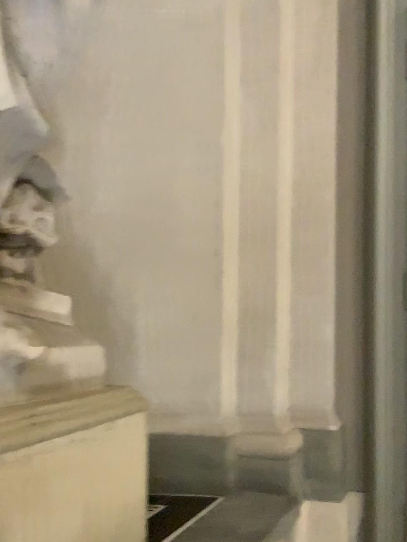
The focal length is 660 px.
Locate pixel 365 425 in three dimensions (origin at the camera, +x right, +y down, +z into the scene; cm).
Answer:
(72, 68, 290)

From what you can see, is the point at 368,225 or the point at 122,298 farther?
the point at 368,225

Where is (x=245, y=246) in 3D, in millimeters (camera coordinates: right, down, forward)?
(182, -105, 2856)

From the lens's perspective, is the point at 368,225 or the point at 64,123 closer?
the point at 64,123

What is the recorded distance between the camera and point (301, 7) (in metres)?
3.01

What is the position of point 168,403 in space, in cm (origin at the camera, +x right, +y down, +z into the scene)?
(-14, 54, 268)

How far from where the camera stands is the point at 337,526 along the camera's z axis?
2872mm

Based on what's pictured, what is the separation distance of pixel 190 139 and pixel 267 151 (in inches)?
14.8

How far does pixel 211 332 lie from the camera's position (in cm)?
267

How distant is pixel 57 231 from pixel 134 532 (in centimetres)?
126

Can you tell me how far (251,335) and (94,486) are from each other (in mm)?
1272

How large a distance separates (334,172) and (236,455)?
1355mm

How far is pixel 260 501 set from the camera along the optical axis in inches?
98.2

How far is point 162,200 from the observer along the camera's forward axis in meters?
2.74

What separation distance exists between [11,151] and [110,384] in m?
1.30

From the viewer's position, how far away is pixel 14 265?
1.78m

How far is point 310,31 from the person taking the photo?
303 centimetres

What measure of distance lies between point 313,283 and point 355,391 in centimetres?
52

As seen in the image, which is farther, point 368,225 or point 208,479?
point 368,225

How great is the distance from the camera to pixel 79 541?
5.33ft

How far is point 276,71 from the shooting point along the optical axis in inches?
116
